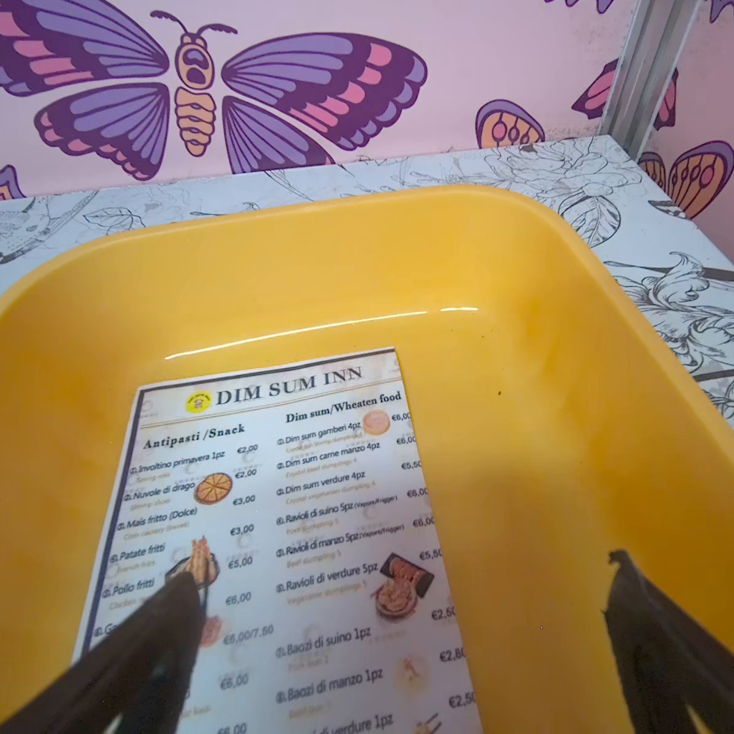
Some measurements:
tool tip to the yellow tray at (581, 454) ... 12 cm.
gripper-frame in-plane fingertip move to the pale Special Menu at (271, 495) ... Left by 6 cm, down by 5 cm.
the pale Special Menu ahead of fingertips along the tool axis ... 8 cm.
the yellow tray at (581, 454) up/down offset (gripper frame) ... Down by 3 cm.
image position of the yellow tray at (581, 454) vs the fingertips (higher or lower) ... Higher.
